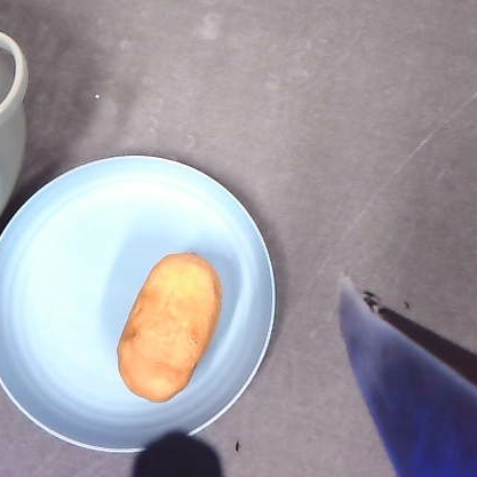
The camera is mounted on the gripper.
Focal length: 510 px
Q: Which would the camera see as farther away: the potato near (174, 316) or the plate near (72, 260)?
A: the plate
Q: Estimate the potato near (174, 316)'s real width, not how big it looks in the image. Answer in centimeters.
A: 5.2 cm
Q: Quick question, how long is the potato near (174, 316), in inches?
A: 3.6 in
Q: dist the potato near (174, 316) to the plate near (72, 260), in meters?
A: 0.107 m
